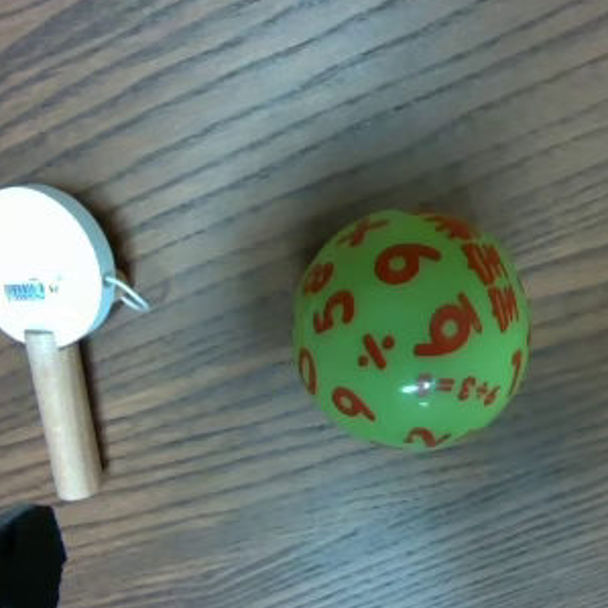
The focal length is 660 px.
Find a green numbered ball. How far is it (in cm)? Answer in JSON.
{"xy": [413, 306], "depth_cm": 15.3}
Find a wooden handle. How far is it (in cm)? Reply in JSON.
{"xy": [55, 362], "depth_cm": 20.6}
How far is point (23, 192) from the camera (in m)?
0.19
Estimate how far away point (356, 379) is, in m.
0.16
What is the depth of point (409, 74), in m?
0.20
